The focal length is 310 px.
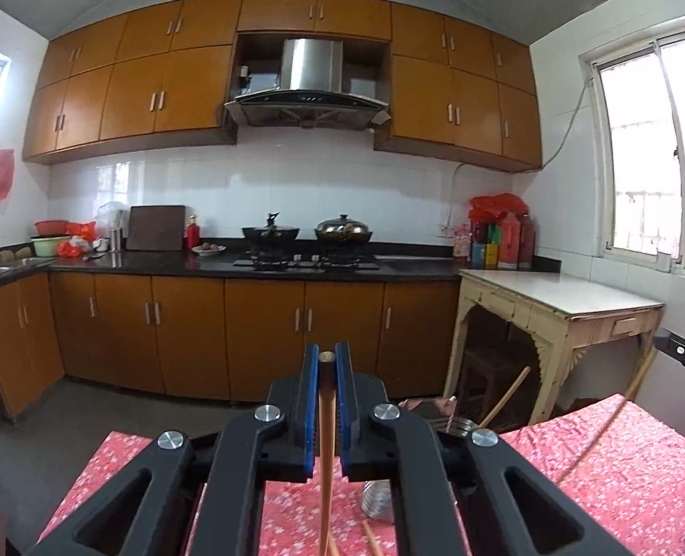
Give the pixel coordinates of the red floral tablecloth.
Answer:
(609, 461)

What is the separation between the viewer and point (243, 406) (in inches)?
60.63

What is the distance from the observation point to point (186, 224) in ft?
5.94

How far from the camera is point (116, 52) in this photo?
1180 mm

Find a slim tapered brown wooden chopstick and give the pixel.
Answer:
(325, 456)

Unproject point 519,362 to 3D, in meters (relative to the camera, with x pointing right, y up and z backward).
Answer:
(0.795, -0.379, -1.211)

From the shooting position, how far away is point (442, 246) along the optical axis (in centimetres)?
210.6

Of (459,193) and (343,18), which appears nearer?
(343,18)

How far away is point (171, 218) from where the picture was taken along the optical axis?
1.74 m

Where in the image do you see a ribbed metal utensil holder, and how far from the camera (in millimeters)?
(376, 499), 338 millimeters

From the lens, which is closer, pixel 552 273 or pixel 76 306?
pixel 76 306

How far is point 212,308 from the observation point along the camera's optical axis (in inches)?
54.70

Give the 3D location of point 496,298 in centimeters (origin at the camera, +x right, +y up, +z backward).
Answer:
(63.1, -8.4, -118.1)

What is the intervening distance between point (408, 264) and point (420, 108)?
90.7 cm

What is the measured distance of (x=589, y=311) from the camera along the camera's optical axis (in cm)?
75.8

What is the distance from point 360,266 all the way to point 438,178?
0.93 m

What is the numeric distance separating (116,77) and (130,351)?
1630 mm

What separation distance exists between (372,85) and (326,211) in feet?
3.07

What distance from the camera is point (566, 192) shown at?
5.085ft
